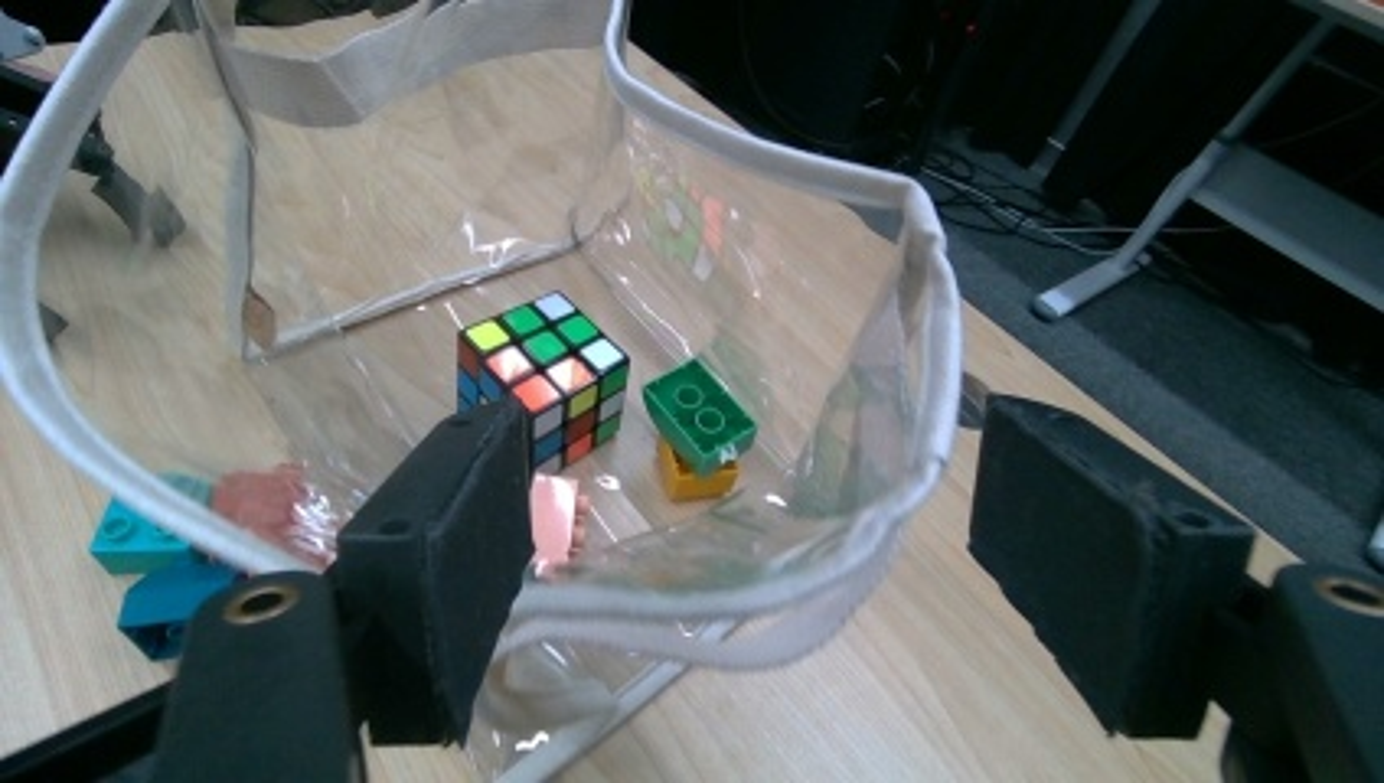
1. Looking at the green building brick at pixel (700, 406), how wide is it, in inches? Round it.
2
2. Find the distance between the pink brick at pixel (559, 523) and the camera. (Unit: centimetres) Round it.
29
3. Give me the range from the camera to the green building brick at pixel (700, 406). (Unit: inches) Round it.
13
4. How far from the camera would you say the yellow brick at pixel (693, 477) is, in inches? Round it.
13
